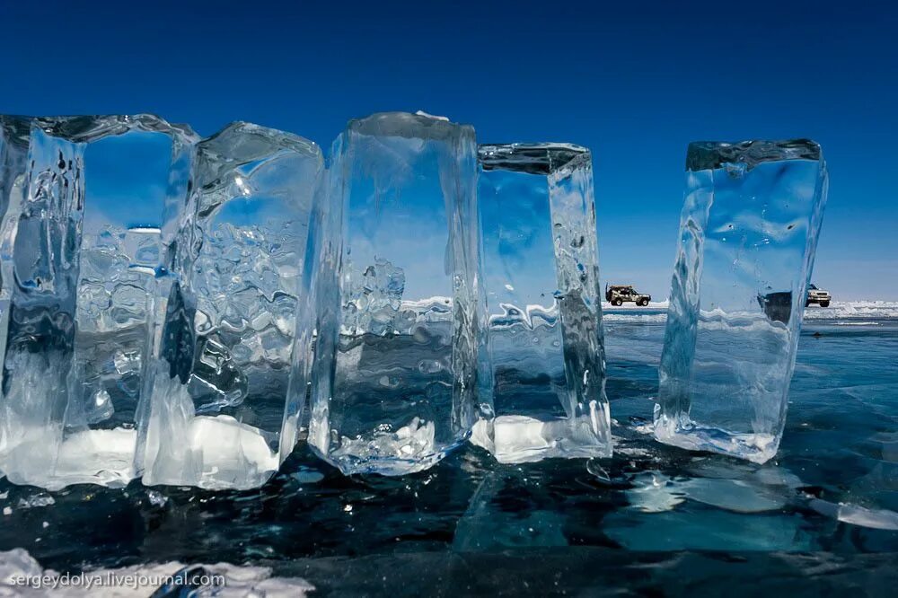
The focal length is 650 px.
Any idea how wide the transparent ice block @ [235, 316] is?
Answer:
30.7 centimetres.
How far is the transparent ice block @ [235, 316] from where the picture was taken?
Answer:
144.2 centimetres.
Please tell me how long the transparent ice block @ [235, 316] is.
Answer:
80.0 centimetres.
